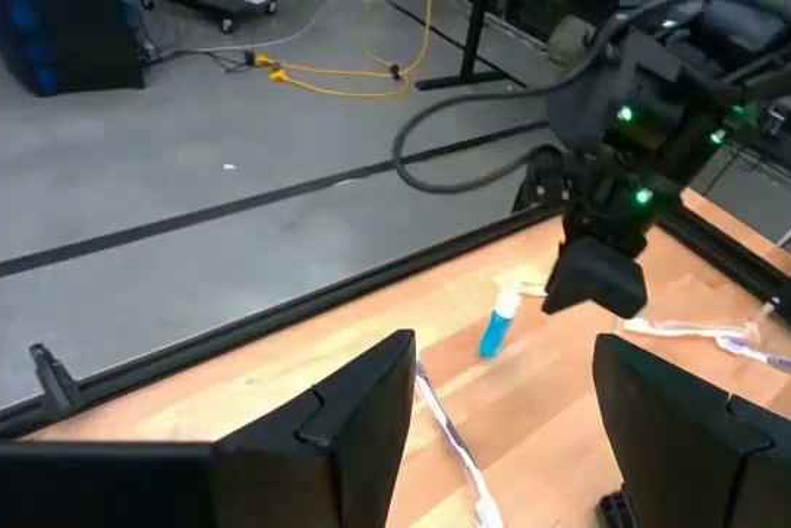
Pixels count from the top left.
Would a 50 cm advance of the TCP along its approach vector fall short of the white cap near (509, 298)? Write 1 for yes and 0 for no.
0
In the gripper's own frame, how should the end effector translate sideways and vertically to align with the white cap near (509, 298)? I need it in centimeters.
To center the white cap near (509, 298) on the tool axis, the gripper moves 4.0 cm to the right and 14.4 cm down.
